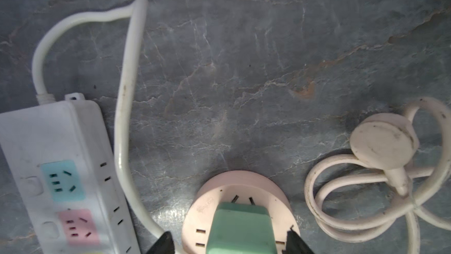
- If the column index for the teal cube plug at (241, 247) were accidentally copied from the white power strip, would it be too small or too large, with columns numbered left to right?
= too small
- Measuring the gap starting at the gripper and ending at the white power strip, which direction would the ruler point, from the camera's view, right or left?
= left
